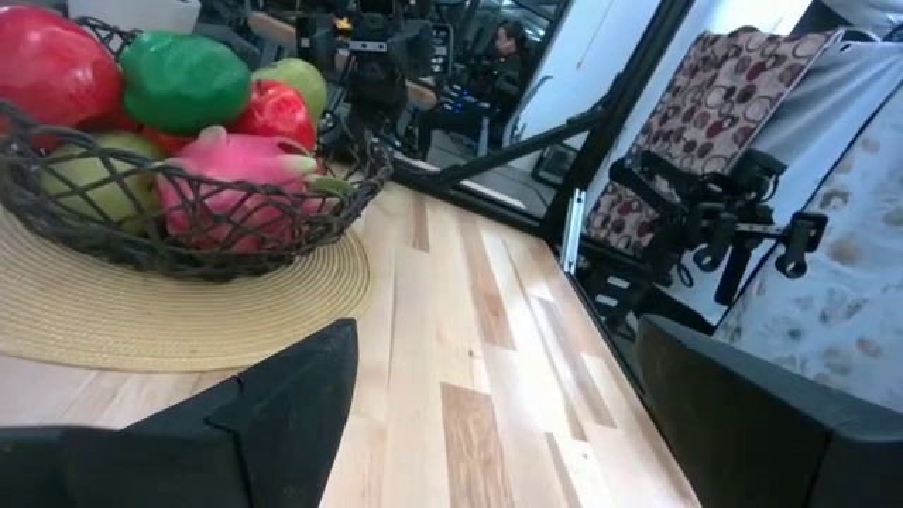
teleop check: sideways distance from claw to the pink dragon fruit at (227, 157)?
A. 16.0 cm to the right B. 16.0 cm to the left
B. 16.0 cm to the left
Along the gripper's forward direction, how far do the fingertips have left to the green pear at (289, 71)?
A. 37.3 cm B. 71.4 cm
A. 37.3 cm
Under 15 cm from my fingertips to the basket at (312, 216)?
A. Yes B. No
B. No
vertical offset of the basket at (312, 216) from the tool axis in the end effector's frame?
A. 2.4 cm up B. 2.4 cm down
B. 2.4 cm down
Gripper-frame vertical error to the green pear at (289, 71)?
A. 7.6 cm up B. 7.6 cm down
A. 7.6 cm up
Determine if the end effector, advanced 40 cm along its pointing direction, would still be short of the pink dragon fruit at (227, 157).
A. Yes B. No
B. No
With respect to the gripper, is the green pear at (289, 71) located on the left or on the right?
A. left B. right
A. left
